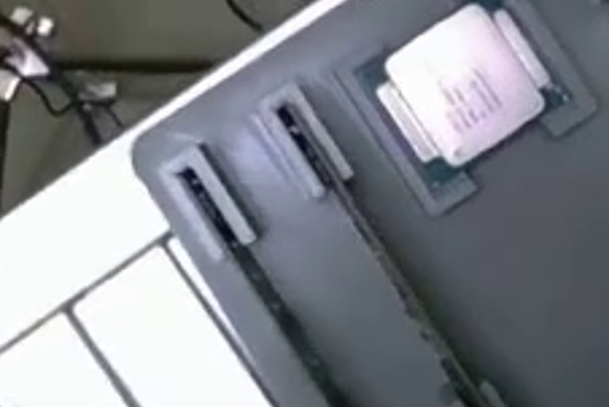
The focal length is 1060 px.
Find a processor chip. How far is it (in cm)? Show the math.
Location: (470, 79)
Edge pixels: (400, 129), (528, 44)
Apparent size = sqrt((528 - 400)^2 + (129 - 44)^2) = 154 px
True size: about 4.9 cm
Distance from the camera = focal length * true size / apparent size = 1060 * 4.9 / 154 = 33.7 cm
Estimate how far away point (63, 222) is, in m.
0.36
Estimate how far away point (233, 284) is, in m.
0.35
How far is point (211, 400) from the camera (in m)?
0.36
